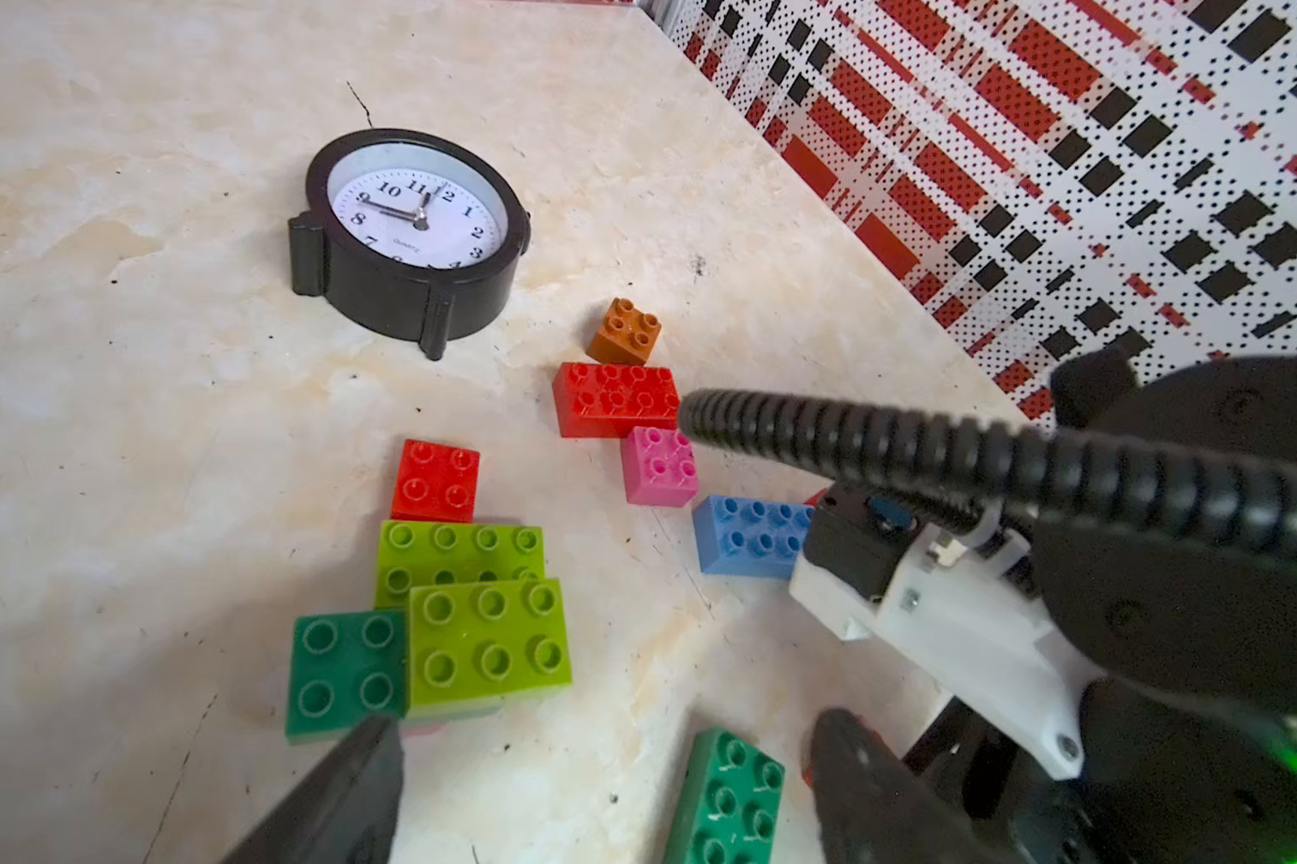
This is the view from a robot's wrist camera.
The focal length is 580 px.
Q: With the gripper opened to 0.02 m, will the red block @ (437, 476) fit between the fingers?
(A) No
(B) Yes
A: A
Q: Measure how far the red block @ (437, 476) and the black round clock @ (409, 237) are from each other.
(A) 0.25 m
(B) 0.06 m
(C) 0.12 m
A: C
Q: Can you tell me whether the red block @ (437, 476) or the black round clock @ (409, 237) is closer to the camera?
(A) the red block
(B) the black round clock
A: A
